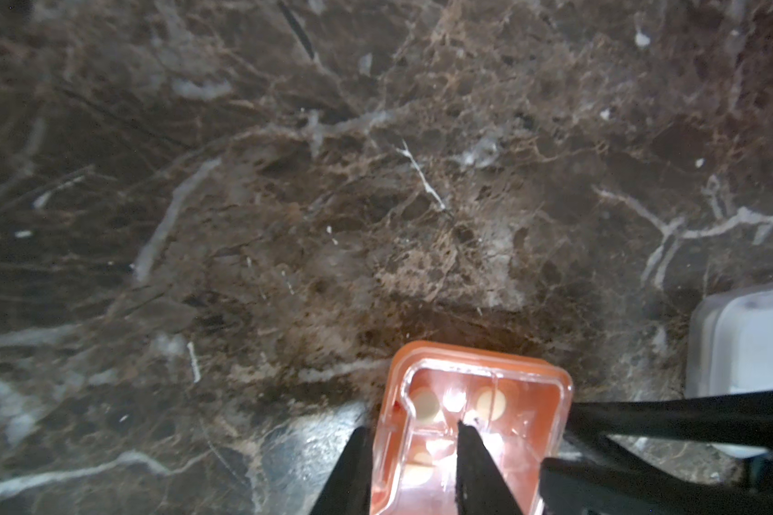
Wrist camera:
### How far is the orange box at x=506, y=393 in front of your fingers, counting only the direction they point?
A) 32 mm B) 20 mm
B) 20 mm

### sideways move needed to align with the orange box?
A) left by 35 mm B) right by 35 mm
B) right by 35 mm

